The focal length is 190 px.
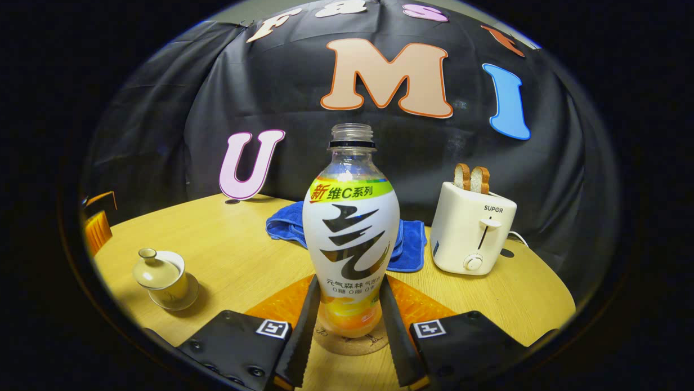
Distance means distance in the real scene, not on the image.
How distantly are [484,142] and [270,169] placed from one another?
677 millimetres

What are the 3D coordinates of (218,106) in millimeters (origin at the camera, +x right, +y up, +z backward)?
(-518, 411, -485)

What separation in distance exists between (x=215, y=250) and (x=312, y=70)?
0.635 meters

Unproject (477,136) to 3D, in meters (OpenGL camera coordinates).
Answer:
(0.339, 0.180, -0.350)

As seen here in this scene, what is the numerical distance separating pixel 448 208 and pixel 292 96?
1.899 feet

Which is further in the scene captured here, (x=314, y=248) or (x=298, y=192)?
(x=298, y=192)

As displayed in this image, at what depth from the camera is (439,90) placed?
350mm

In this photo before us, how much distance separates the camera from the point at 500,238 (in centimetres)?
18.7

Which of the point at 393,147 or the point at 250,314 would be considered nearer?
the point at 250,314

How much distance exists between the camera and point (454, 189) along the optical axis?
0.259 m

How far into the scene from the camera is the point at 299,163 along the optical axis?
552 mm

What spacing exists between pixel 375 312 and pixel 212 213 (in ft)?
1.707

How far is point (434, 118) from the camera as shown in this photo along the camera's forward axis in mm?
380

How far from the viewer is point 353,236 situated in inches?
3.26

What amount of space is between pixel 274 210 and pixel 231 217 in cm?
13.2

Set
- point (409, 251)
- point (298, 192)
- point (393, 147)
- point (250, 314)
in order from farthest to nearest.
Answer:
1. point (298, 192)
2. point (393, 147)
3. point (409, 251)
4. point (250, 314)

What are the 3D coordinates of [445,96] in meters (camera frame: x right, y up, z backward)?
(0.258, 0.305, -0.350)

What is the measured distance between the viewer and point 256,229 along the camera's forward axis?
0.352 meters

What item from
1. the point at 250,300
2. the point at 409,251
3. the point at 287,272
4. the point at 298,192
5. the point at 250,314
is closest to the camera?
the point at 250,314

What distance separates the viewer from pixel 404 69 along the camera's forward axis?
0.363m

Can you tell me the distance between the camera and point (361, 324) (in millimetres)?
111

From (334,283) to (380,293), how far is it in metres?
0.043
